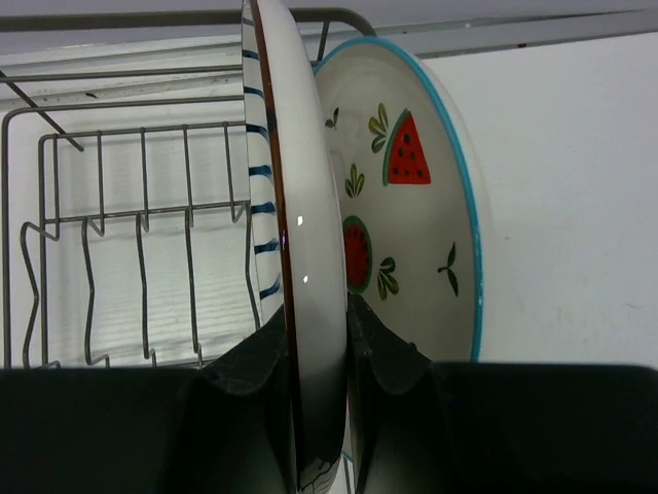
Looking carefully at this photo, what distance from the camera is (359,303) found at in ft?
0.428

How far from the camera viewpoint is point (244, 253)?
30.7cm

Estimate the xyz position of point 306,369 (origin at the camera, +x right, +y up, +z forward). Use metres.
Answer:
(-0.004, -0.029, 0.095)

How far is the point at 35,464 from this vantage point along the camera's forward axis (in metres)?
0.029

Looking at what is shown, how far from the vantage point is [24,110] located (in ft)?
0.847

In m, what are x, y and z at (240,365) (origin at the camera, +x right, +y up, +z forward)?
(-0.017, -0.024, 0.081)

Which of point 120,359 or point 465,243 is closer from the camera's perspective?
point 465,243

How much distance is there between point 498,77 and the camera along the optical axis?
354mm

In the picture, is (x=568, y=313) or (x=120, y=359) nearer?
(x=120, y=359)

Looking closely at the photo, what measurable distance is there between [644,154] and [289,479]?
41.9 cm

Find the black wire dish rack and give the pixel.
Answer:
(123, 237)

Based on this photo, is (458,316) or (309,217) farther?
(458,316)

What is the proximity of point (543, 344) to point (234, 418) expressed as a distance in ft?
1.105

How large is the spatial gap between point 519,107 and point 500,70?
3.8cm

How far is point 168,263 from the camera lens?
29.9 cm

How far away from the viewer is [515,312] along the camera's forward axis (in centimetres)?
32.3

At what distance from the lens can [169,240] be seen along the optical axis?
30.2cm

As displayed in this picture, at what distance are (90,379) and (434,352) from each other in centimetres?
14.5
